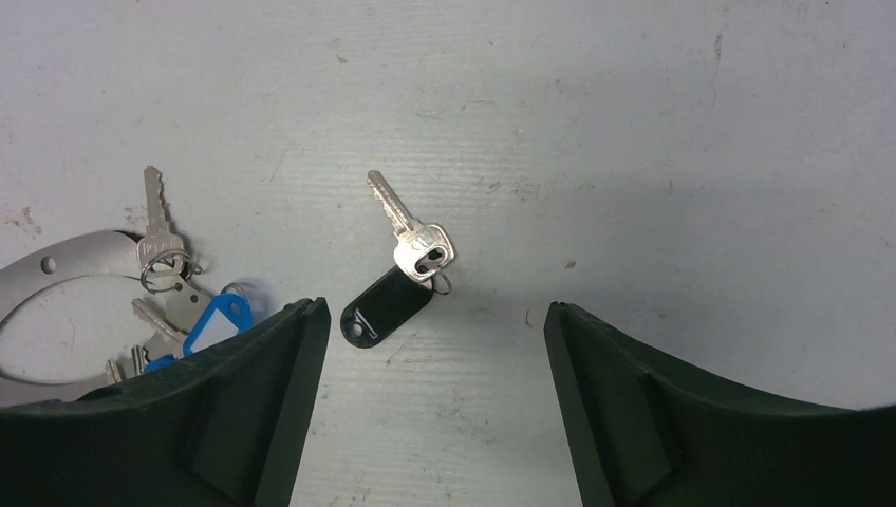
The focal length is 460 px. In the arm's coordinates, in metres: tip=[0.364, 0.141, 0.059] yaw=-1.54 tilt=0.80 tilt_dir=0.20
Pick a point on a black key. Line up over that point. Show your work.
Black key: at (396, 296)
Going straight down, the gripper lands at: (457, 284)
Gap right in the picture ≈ -0.026 m
Gap up in the picture ≈ -0.005 m
Picture right, in the arm's axes = (cos(yaw), sin(yaw)) = (cos(-1.54), sin(-1.54)) = (0.031, -1.000)
Picture up, in the arm's axes = (-sin(yaw), cos(yaw)) = (1.000, 0.031)
Move = gap right × picture right + gap up × picture up = -0.026 × (0.031, -1.000) + (-0.005) × (1.000, 0.031) = (-0.006, 0.026) m
Target = tip + move = (0.364, 0.141) + (-0.006, 0.026) = (0.358, 0.167) m
Length of the move = √((-0.006)² + 0.026²) = 0.027 m
Lined up already (within 0.02 m)? 0.027 ≥ 0.02, so no
